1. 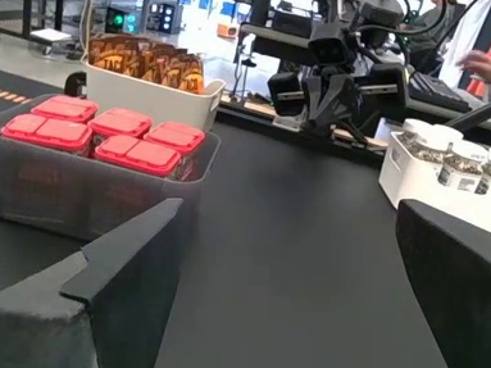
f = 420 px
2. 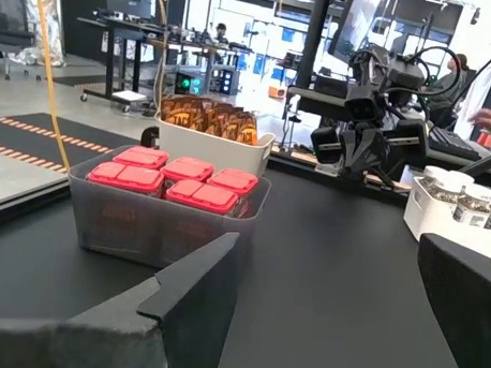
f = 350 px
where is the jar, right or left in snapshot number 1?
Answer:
Right.
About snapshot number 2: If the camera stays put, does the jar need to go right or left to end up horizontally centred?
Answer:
Left.
